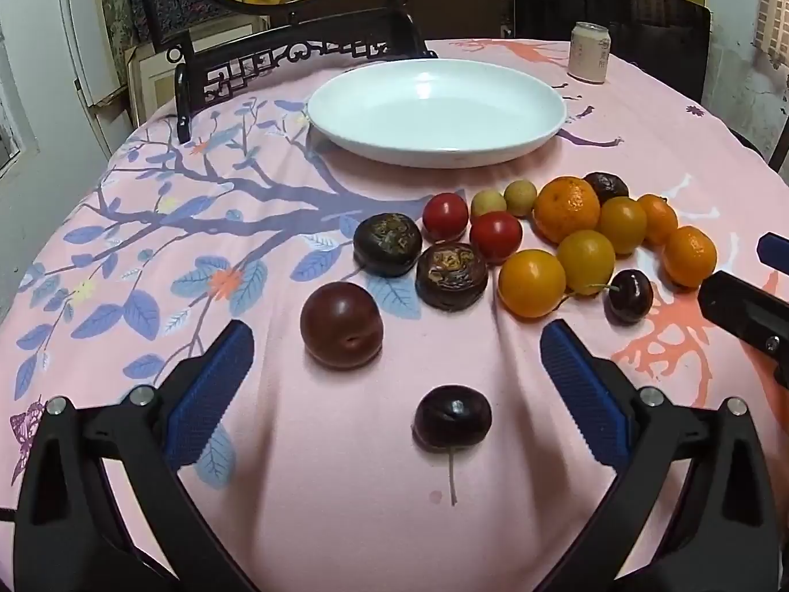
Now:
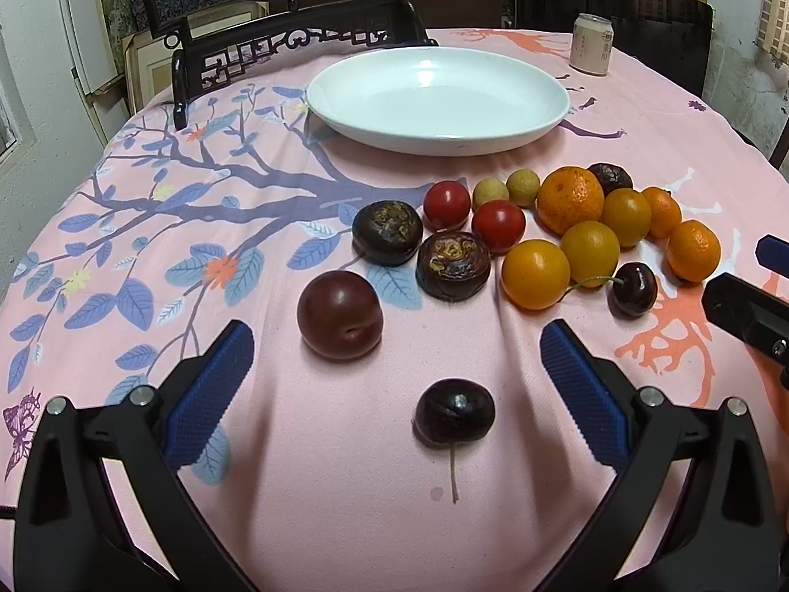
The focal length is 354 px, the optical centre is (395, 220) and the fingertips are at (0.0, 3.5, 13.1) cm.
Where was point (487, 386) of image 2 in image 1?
[484, 393]
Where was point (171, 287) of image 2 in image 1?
[177, 298]
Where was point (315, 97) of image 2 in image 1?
[316, 110]
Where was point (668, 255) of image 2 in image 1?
[664, 261]
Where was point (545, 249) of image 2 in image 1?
[540, 259]
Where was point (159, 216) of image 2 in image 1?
[164, 229]
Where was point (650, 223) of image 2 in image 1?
[646, 230]
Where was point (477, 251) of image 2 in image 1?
[474, 261]
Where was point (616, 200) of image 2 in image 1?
[612, 209]
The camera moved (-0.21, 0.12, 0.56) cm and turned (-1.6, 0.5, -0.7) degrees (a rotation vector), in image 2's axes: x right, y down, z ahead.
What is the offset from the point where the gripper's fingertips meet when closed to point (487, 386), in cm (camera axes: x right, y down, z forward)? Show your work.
Match in image 1: (484, 393)
Lens distortion: too large to triangulate
Depth ~ 14.4 cm
Right of the camera ~ 4.2 cm
Down from the camera ~ 7.5 cm
From the fingertips = (right, down, depth) - fingertips = (4.2, 7.5, 14.4) - (0.0, 3.5, 13.1) = (4.2, 4.0, 1.3) cm
Between the fingers? no
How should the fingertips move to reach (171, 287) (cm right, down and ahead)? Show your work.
Match in image 1: (177, 298)
Lens distortion: too large to triangulate
Depth ~ 19.2 cm
Right of the camera ~ -14.4 cm
Down from the camera ~ 4.3 cm
From the fingertips = (right, down, depth) - fingertips = (-14.4, 4.3, 19.2) - (0.0, 3.5, 13.1) = (-14.4, 0.8, 6.1) cm
Between the fingers? no
